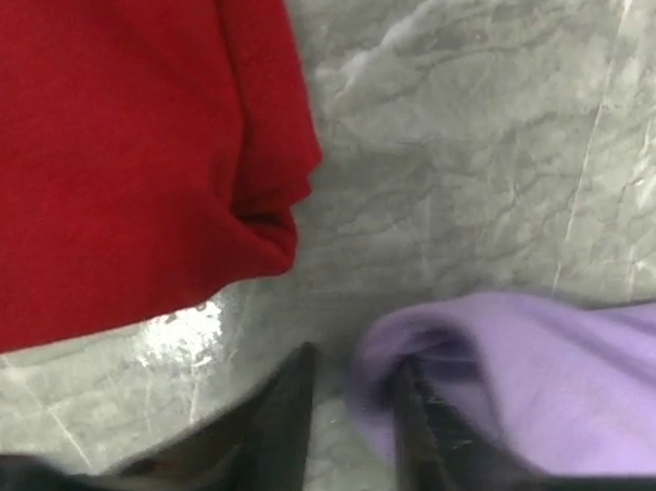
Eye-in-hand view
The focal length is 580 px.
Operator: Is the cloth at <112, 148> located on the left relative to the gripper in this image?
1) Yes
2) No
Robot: 1
